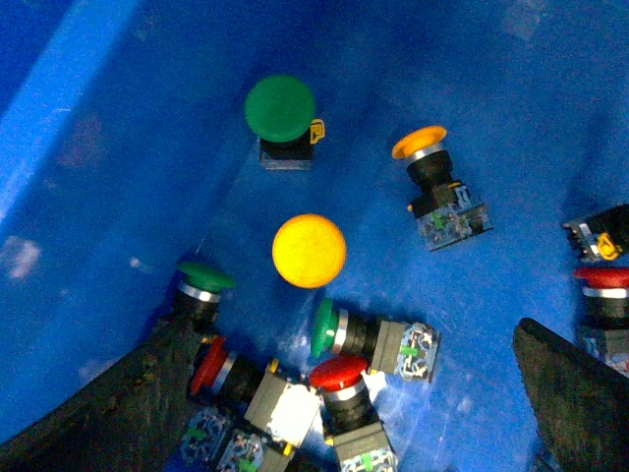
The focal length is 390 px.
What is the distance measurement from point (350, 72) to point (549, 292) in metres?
0.213

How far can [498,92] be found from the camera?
0.295 metres

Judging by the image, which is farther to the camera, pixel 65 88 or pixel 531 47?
pixel 531 47

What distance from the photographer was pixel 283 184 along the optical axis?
10.94 inches

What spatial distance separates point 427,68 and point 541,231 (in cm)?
14.7

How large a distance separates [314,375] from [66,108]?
190 millimetres

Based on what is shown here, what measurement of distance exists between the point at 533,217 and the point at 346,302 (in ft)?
0.485

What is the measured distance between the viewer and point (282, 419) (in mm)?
233

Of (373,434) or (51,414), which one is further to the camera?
(373,434)

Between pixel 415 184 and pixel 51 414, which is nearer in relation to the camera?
pixel 51 414

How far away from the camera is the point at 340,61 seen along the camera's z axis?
294 millimetres

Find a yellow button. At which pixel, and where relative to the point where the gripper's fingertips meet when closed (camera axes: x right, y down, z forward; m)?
(309, 250), offset (-0.012, -0.017, 0.098)

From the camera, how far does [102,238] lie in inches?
5.91

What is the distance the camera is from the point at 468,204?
0.793 feet

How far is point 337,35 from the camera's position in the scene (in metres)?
0.297

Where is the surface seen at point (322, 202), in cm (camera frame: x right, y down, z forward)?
(0.6, -2.8, 27.7)

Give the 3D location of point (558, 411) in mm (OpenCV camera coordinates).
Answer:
(51, 35, 81)

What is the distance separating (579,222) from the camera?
267 mm
